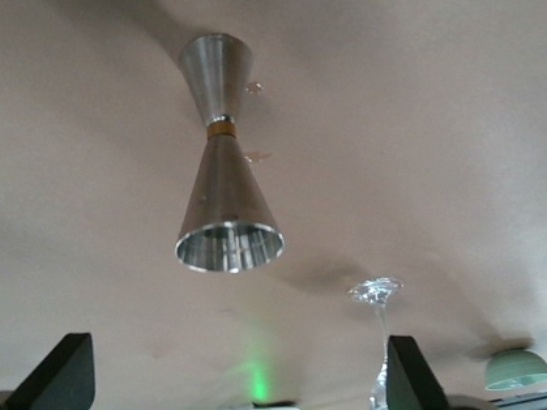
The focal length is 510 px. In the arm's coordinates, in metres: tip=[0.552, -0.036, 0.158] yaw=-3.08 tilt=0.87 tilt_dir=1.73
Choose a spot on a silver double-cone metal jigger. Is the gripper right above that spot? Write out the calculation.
Silver double-cone metal jigger: at (243, 240)
Going straight down, the gripper lands at: (225, 211)
Error right in the image ~ 0.006 m
Error up in the image ~ -0.035 m
Image right, in the arm's axes = (cos(yaw), sin(yaw)) = (cos(-3.08), sin(-3.08)) = (-0.998, -0.062)
Image up, in the arm's axes = (-sin(yaw), cos(yaw)) = (0.062, -0.998)
Move = error right * image right + error up * image up = 0.006 * (-0.998, -0.062) + (-0.035) * (0.062, -0.998) = (-0.008, 0.035) m
New position = tip + move = (0.552, -0.036) + (-0.008, 0.035) = (0.544, -0.001) m
Length of the move = sqrt((-0.008)**2 + 0.035**2) = 0.036 m
Lined up (within 0.02 m)? 0.036 >= 0.02, so no
